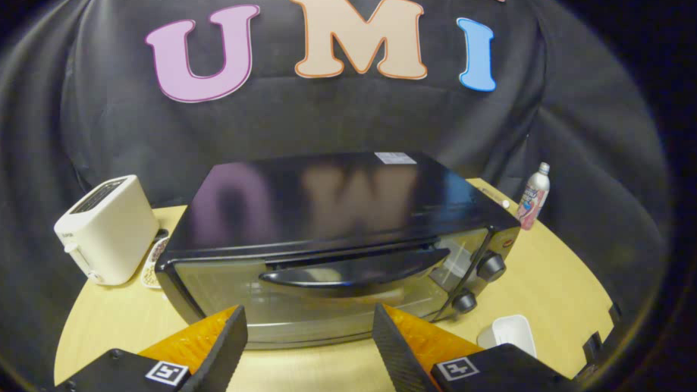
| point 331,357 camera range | 23.8 centimetres |
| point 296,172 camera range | 27.9 centimetres |
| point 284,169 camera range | 28.8 centimetres |
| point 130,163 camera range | 50.1 centimetres |
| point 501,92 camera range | 64.8 centimetres |
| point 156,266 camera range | 13.1 centimetres |
